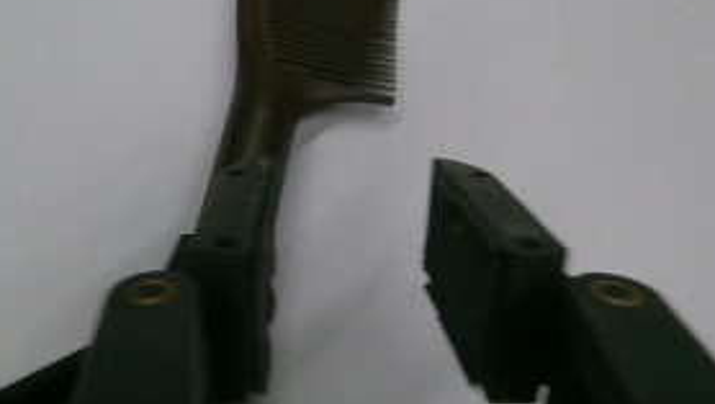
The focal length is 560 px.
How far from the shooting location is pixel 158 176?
0.475 ft

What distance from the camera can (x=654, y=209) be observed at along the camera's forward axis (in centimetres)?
16.4

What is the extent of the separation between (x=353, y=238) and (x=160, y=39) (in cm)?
8.3

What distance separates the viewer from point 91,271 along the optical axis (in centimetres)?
13.2

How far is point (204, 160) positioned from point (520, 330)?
98mm

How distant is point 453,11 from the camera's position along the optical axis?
0.183 meters

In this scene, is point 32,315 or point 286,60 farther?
point 286,60

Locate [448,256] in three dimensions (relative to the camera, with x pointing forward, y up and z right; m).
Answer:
(0.097, -0.009, 0.015)

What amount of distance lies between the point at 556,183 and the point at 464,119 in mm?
32

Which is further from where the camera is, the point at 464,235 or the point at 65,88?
the point at 65,88

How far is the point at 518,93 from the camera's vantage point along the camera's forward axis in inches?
6.82

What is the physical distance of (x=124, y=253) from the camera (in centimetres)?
13.5

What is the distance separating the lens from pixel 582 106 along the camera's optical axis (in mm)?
175

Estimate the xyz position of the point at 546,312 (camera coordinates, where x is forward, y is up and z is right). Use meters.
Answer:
(0.081, -0.016, 0.027)

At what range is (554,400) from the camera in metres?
0.080

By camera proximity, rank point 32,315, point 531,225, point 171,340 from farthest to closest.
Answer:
point 32,315 > point 531,225 > point 171,340

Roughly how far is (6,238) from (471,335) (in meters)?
0.115

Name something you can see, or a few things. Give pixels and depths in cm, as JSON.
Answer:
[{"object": "comb", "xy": [317, 19], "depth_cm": 16.9}]
